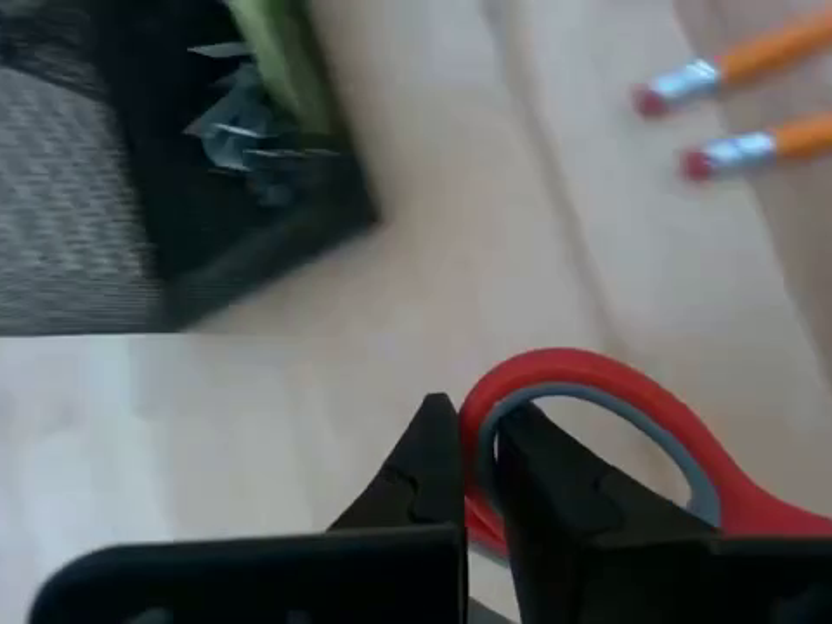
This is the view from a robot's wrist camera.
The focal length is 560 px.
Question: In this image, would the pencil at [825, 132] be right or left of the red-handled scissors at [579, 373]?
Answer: Right.

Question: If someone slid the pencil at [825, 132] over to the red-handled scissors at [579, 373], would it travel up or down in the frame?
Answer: Down.

